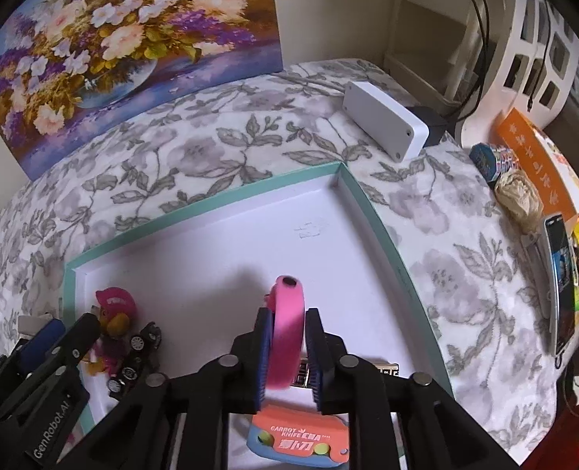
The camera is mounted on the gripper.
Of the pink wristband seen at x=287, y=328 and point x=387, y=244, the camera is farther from point x=387, y=244.
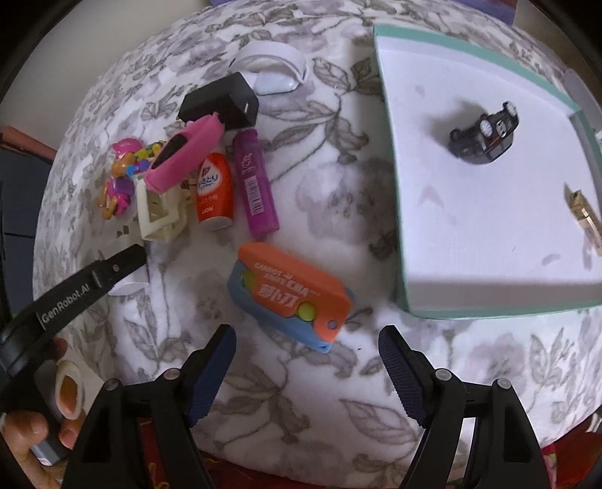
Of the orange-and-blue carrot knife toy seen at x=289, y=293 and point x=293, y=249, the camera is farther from point x=293, y=249.
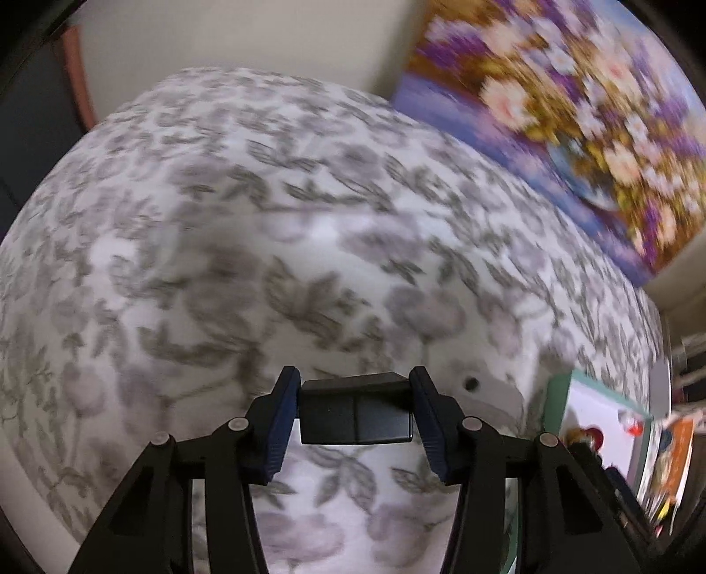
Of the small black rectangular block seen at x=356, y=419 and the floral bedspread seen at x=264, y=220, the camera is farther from the floral bedspread.
